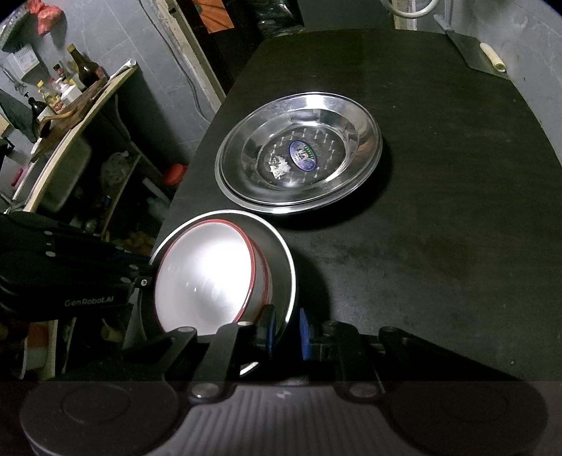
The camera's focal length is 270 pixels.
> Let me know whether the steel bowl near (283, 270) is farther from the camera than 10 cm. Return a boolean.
True
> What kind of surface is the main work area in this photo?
It is a dark, nearly black tabletop.
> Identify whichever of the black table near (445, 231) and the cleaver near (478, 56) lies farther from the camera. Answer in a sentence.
Of the black table near (445, 231) and the cleaver near (478, 56), the one farther from the camera is the cleaver.
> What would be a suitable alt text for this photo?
A wrist-camera view of a white bowl tipped on its side within a dark, white-rimmed dish, near a shiny metal dish on a black table.
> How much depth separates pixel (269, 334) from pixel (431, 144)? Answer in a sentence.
Pixel (431, 144) is more remote from the camera than pixel (269, 334) by 14.2 cm.
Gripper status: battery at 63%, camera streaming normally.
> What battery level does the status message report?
63%
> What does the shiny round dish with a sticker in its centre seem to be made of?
It seems to be made of polished metal, such as stainless steel.
